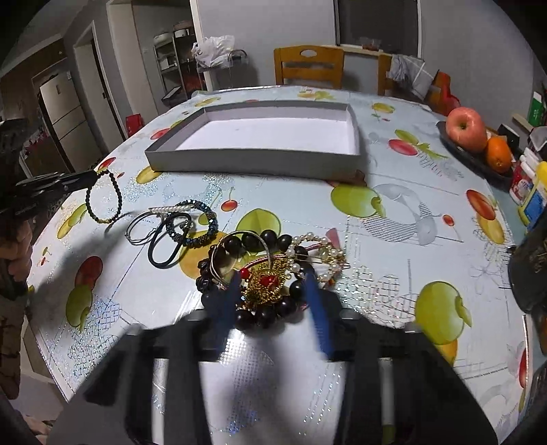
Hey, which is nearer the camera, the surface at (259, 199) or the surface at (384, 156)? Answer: surface at (259, 199)
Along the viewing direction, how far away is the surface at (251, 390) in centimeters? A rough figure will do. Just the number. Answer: 10
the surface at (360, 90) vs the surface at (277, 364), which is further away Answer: surface at (360, 90)
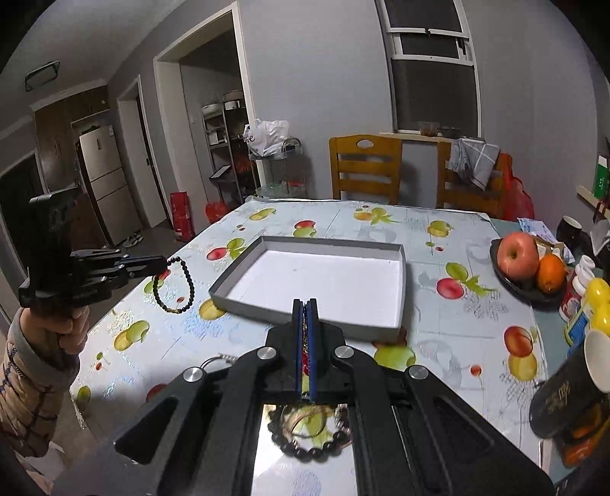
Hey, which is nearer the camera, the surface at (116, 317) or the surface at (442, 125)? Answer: surface at (116, 317)
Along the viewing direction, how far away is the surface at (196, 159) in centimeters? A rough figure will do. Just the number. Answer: 233
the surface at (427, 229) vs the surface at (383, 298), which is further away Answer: surface at (427, 229)
